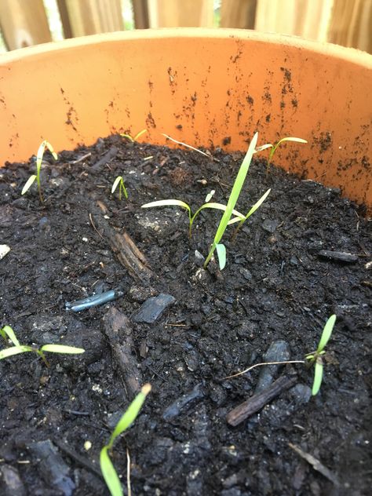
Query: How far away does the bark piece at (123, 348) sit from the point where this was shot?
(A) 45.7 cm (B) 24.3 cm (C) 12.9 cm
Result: B
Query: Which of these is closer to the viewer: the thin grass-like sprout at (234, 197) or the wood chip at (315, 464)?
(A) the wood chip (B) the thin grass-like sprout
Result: A
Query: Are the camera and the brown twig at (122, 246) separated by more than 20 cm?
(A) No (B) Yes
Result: B
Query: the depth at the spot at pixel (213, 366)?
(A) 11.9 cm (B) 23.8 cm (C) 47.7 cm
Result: B
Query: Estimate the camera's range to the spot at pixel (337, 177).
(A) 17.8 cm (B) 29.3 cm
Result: B
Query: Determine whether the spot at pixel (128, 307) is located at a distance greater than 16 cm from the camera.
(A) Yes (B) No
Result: A
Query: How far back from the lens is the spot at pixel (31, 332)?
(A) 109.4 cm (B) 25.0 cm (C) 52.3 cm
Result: B
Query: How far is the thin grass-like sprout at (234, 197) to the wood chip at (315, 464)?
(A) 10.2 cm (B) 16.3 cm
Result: A
